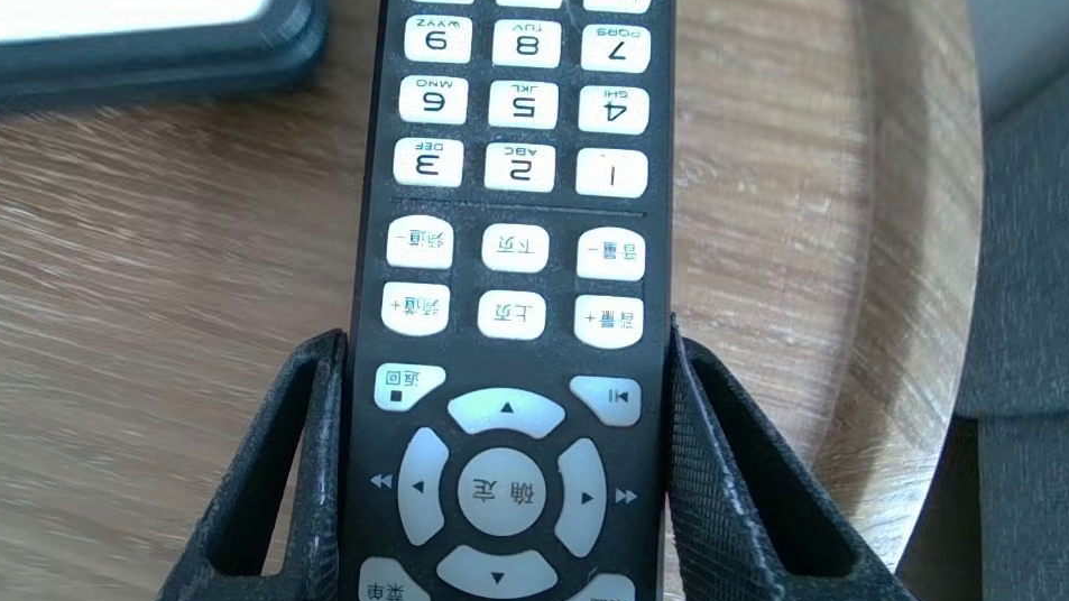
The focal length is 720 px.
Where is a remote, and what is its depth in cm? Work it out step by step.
Pixel: (516, 247)
Edge pixels: (346, 367), (664, 375)
Apparent size = sqrt((664 - 346)**2 + (375 - 367)**2) = 318 px
Real size ~ 4.2 cm
Distance from the camera = focal length * real size / apparent size = 720 * 4.2 / 318 = 9.5 cm
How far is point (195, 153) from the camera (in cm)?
16.2
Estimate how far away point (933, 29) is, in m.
0.159
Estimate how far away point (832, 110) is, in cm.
16.4
